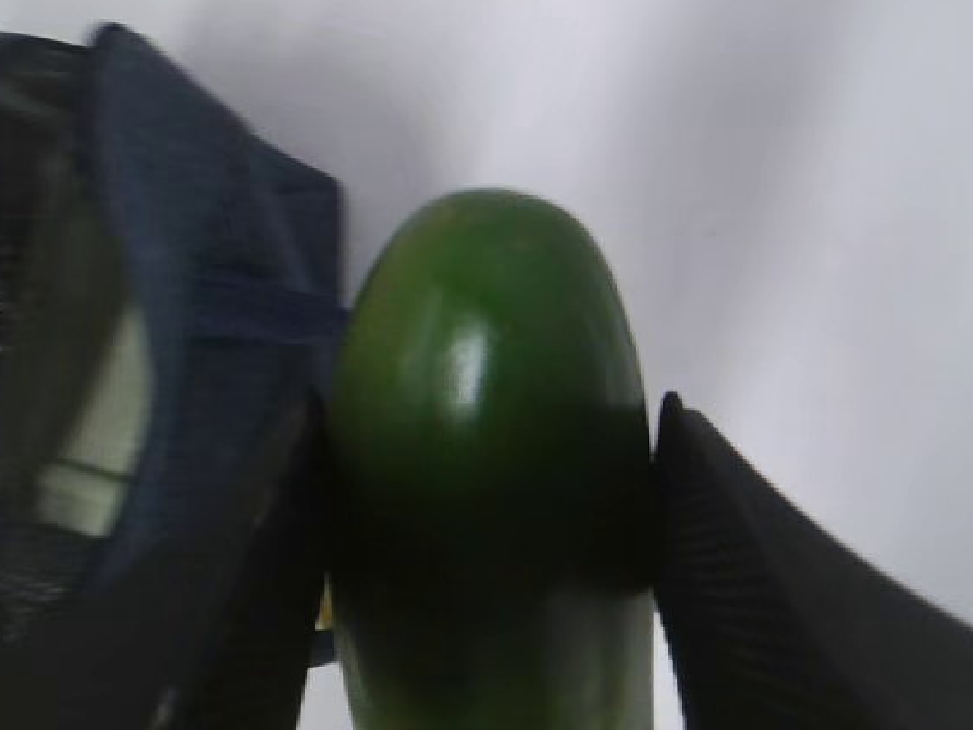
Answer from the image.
1. What depth would a depth sensor at the camera report for the cucumber located at (494, 475)? Report lengths in inches.
approximately 4.0 inches
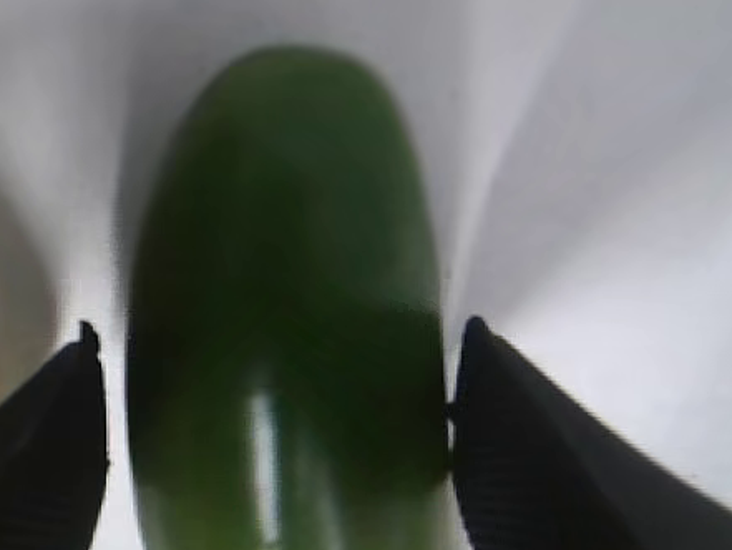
2. What depth would a depth sensor at the camera report for the cucumber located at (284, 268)? Report lengths in inches.
approximately 4.3 inches
